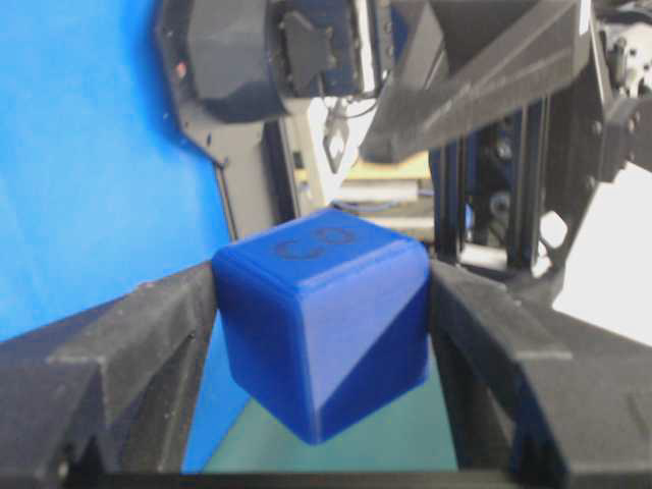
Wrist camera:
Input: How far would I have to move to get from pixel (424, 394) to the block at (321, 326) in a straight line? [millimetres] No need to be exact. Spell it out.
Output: Six hundred twenty-two millimetres.
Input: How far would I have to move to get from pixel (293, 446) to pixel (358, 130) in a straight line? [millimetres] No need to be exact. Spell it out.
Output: Six hundred seventy-four millimetres.
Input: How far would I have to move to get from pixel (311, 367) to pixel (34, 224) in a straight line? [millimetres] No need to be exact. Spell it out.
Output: Three hundred forty-eight millimetres.
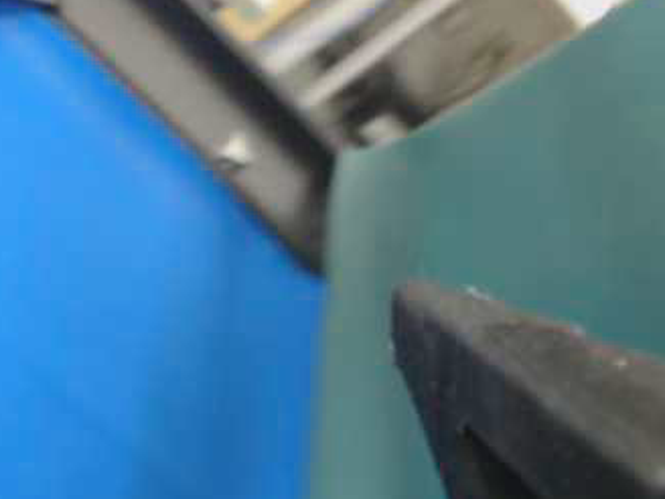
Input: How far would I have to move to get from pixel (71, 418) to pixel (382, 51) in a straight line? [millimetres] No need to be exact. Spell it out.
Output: One thousand eight hundred fourteen millimetres.
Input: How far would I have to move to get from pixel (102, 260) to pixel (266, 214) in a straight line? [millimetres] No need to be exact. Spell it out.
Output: One hundred ninety-four millimetres.
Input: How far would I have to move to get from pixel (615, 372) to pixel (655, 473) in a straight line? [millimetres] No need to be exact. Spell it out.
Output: Twenty-two millimetres.
